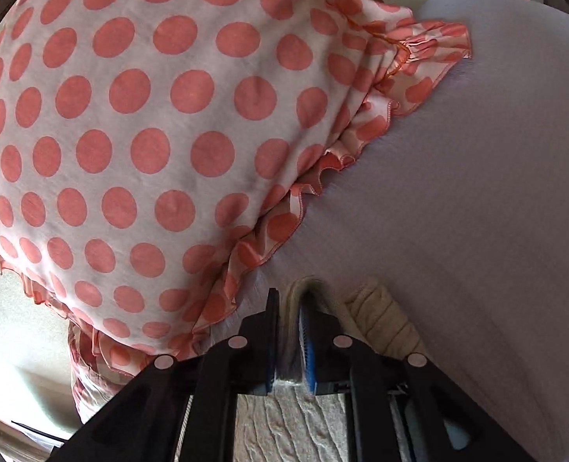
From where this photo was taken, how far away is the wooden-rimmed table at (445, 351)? Not in frame.
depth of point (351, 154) 16.3 centimeters.
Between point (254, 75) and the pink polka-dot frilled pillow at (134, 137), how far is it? 8.2 centimeters.
